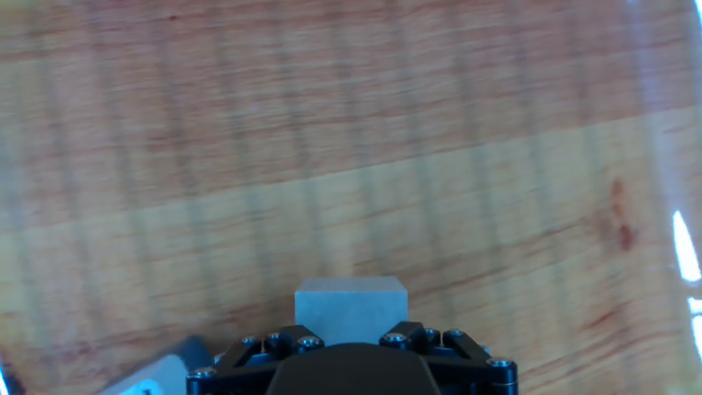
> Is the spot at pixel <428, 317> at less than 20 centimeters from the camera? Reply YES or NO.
NO
